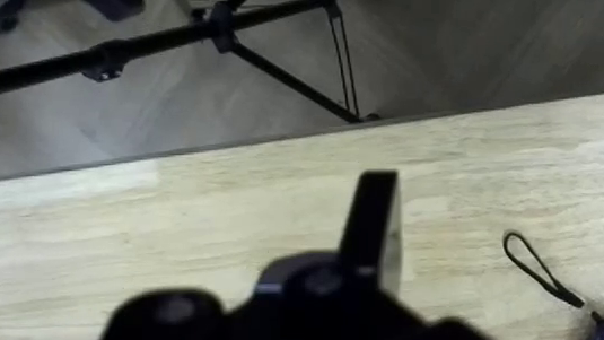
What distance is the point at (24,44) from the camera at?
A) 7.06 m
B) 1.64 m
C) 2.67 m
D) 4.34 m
B)
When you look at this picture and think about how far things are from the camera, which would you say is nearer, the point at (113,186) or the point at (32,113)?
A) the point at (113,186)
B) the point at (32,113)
A)
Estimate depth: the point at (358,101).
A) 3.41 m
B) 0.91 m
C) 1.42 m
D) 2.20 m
C)
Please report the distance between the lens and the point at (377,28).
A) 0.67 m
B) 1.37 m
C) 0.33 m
B)
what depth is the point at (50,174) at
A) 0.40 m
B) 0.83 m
B)
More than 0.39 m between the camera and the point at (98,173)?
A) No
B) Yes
B)
